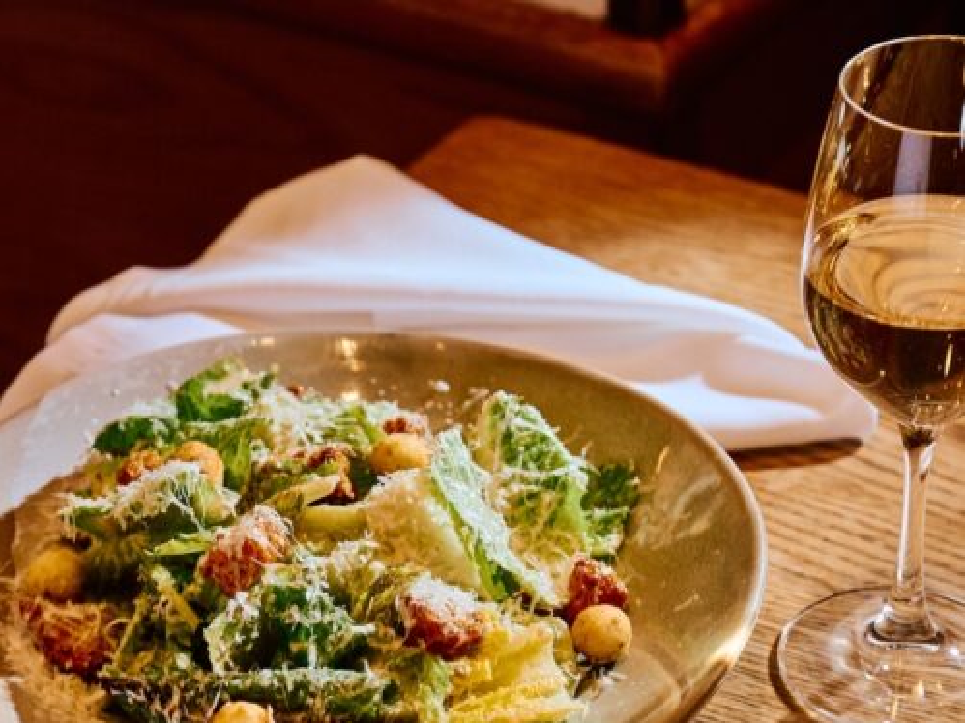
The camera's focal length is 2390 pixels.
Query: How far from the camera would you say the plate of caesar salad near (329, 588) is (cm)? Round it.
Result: About 65 cm.
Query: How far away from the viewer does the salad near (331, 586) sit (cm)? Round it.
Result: About 65 cm.
